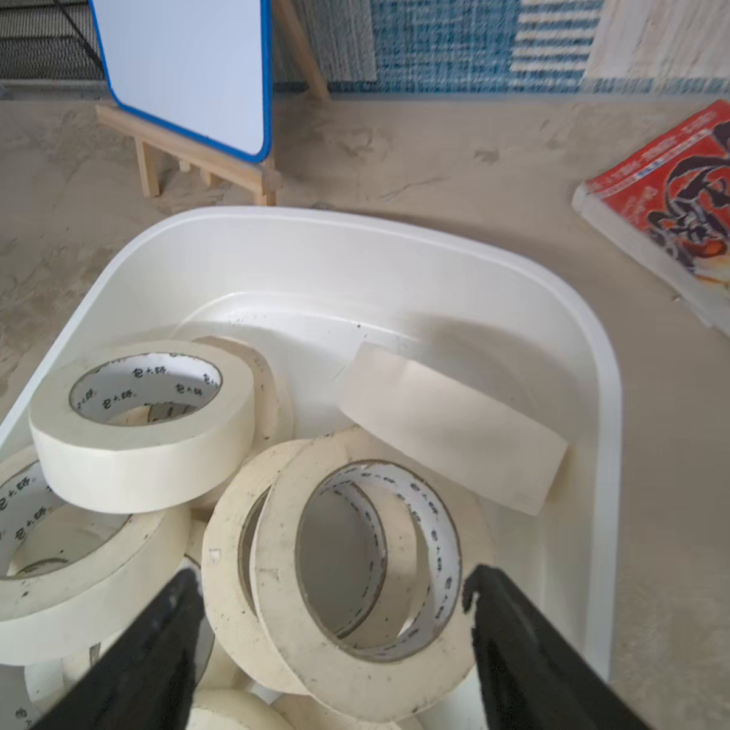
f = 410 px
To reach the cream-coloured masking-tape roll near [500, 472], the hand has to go right.
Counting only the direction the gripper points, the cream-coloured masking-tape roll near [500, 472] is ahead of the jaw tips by 9.3 cm.
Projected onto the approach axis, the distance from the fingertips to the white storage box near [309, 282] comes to 26.3 cm.
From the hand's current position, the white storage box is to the left.
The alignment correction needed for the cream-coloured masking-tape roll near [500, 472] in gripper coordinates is 7.8 cm right and 4.6 cm down.
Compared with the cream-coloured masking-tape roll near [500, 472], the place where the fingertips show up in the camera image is lower.
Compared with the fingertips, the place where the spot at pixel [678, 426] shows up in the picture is higher.
